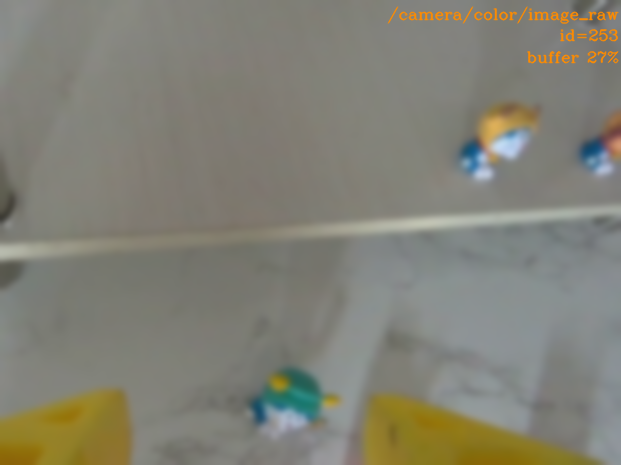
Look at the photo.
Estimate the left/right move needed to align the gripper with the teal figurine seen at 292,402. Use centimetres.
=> right by 1.9
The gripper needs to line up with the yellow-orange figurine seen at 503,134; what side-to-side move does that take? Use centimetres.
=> right by 13.3
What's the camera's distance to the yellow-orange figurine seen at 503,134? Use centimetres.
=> 27.3
